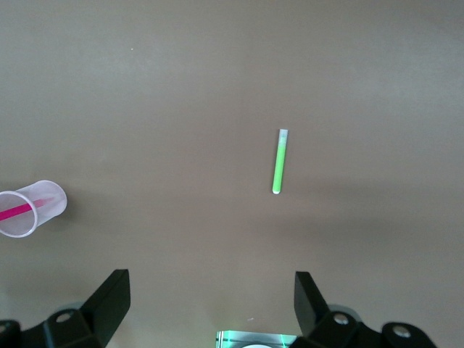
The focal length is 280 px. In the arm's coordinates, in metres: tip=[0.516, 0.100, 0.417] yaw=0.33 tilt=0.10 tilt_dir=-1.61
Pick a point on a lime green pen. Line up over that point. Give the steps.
Lime green pen: at (284, 132)
Where the gripper would land: (233, 162)
Offset right in the picture ≈ 0.101 m
Offset up in the picture ≈ 0.061 m
Picture right, in the arm's axes = (cos(yaw), sin(yaw)) = (cos(0.33), sin(0.33)) = (0.946, 0.324)
Picture up, in the arm's axes = (-sin(yaw), cos(yaw)) = (-0.324, 0.946)
Move = offset right × picture right + offset up × picture up = 0.101 × (0.946, 0.324) + 0.061 × (-0.324, 0.946) = (0.076, 0.090) m
New position = tip + move = (0.516, 0.100) + (0.076, 0.090) = (0.592, 0.190) m
Distance to move = √(0.076² + 0.090²) = 0.118 m
Lined up to begin with (within 0.02 m)? 0.118 ≥ 0.02, so no
